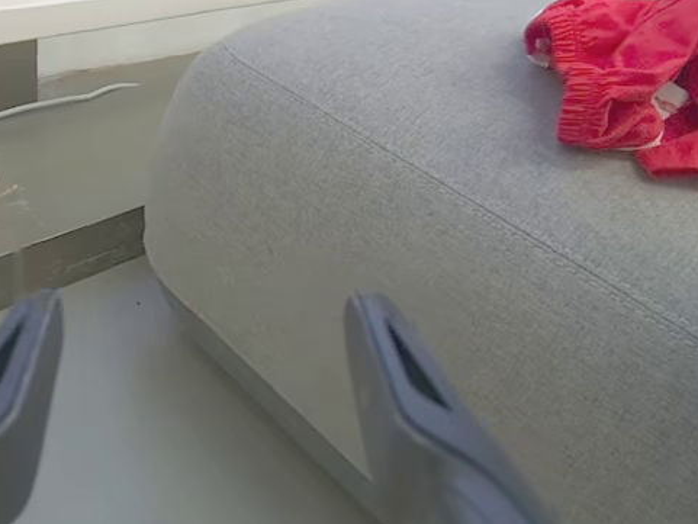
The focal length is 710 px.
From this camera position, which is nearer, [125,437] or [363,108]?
[363,108]

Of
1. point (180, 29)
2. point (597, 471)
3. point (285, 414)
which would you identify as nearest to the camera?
point (597, 471)

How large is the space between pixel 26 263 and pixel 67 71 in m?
0.415

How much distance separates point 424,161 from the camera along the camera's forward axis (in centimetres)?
44.7

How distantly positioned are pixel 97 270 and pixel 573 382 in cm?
51.4

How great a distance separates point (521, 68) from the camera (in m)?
0.517

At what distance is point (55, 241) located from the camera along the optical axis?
66.8 centimetres

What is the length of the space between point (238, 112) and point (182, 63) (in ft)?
2.034

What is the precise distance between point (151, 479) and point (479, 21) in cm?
44.8

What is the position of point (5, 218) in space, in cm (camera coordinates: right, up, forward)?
(-34.3, 4.5, 66.3)

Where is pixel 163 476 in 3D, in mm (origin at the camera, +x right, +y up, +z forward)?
(-154, -182, 577)

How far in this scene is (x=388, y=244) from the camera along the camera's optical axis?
0.443m

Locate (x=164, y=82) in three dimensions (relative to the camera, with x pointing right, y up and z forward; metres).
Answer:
(-0.262, 0.261, 0.996)

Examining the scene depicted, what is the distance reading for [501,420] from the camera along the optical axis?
1.381 ft

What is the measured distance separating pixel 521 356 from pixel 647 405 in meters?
0.062

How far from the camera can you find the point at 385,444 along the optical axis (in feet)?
0.308

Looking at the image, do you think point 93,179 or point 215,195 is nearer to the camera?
point 215,195

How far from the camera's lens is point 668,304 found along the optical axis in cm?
39.2

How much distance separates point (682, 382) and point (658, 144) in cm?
14.4

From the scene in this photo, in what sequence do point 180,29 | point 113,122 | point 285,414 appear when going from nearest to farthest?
point 285,414 → point 113,122 → point 180,29

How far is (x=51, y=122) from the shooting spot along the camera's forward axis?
2.727 ft

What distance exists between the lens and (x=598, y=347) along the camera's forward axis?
0.394 meters
